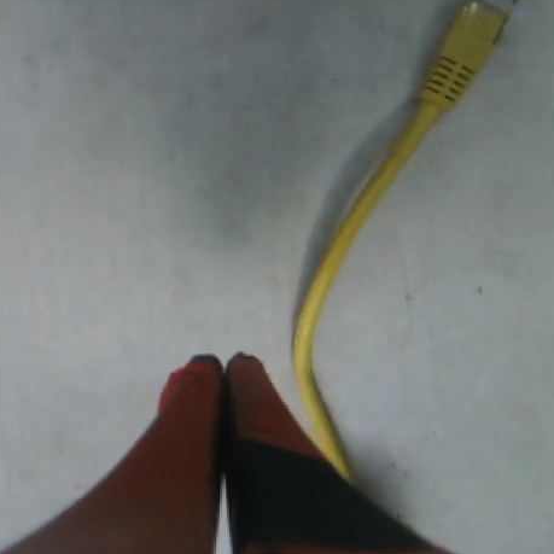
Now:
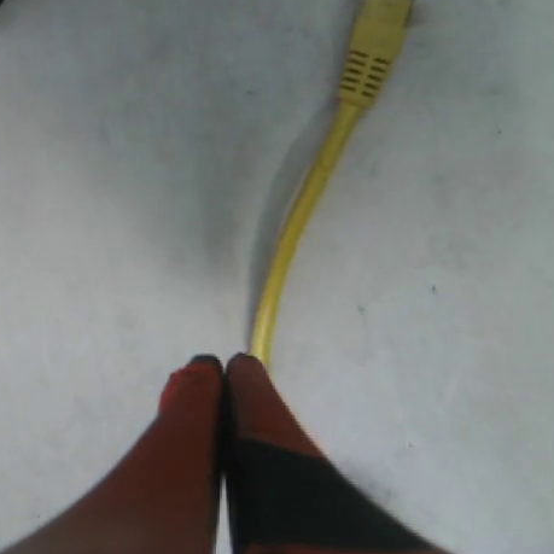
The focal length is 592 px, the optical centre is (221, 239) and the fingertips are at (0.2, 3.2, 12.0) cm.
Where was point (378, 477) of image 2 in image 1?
[398, 460]
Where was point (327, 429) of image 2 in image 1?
[358, 407]
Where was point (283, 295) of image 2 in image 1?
[336, 281]
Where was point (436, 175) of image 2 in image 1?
[499, 184]
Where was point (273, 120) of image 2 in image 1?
[353, 109]
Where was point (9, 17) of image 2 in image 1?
out of view
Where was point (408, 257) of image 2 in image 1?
[461, 256]
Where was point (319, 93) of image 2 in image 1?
[401, 91]
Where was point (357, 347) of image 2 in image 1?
[399, 332]
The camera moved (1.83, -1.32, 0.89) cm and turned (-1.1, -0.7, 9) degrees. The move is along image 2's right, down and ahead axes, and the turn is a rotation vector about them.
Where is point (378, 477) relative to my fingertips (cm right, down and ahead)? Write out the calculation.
Match in image 1: (398, 460)
Lens distortion: small
Without the rotation = (398, 460) rotated by (1.1, 0.7, -9) degrees = (436, 417)
Disparity in y = 417 - 477 = -60 px
Pixels from centre = 417 - 239 = 178 px
Depth = (focal length × move down - pixels from centre × move ahead) / disparity = (592 × (-1.32) - 178 × 0.89) / (-60) = (-781.44 - 158.42) / (-60) = -939.86 / (-60) = 15.7 cm
Right of the camera = (x - centre x) × depth / focal length = (378 - 221) × 15.7 / 592 = 4.2 cm
Down from the camera = (y - centre y) × depth / focal length = (477 - 239) × 15.7 / 592 = 6.3 cm
Offset = (right, down, depth) - fingertips = (4.2, 6.3, 15.7) - (0.2, 3.2, 12.0) = (4.0, 3.1, 3.7) cm
Between the fingers? no
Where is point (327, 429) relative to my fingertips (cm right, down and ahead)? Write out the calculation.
Match in image 1: (358, 407)
Lens distortion: small
Without the rotation = (358, 407) rotated by (1.1, 0.7, -9) degrees = (389, 371)
Disparity in x = 389 - 327 = 62 px
Pixels from centre = 389 - 221 = 168 px
Depth = (focal length × move right - pixels from centre × move ahead) / disparity = (592 × 1.83 - 168 × 0.89) / 62 = (1083.36 - 149.52) / 62 = 933.84 / 62 = 15.1 cm
Right of the camera = (x - centre x) × depth / focal length = (327 - 221) × 15.1 / 592 = 2.7 cm
Down from the camera = (y - centre y) × depth / focal length = (429 - 239) × 15.1 / 592 = 4.8 cm
Offset = (right, down, depth) - fingertips = (2.7, 4.8, 15.1) - (0.2, 3.2, 12.0) = (2.5, 1.6, 3.1) cm
Between the fingers? no
